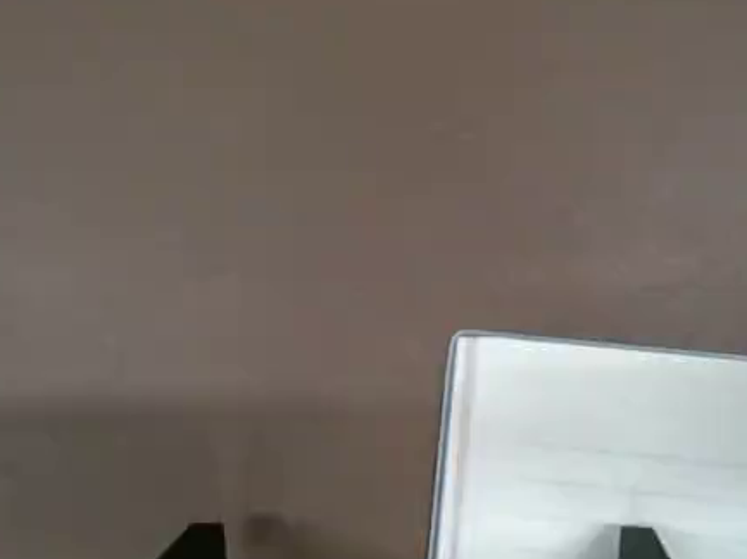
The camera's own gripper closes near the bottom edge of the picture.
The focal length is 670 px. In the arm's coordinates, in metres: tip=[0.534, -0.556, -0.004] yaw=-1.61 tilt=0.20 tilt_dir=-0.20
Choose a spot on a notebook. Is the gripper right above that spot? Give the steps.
Notebook: at (735, 483)
Spot straight below the gripper: (426, 535)
Offset right in the image ~ 0.069 m
Offset up in the image ~ 0.014 m
Image right, in the arm's axes = (cos(yaw), sin(yaw)) = (cos(-1.61), sin(-1.61)) = (-0.039, -0.999)
Image up, in the arm's axes = (-sin(yaw), cos(yaw)) = (0.999, -0.039)
Move = offset right * image right + offset up * image up = 0.069 * (-0.039, -0.999) + 0.014 * (0.999, -0.039) = (0.011, -0.069) m
Goal = tip + move = (0.534, -0.556) + (0.011, -0.069) = (0.545, -0.625) m
Distance to move = sqrt(0.011**2 + (-0.069)**2) = 0.070 m
Lined up (within 0.02 m)? 0.070 >= 0.02, so no
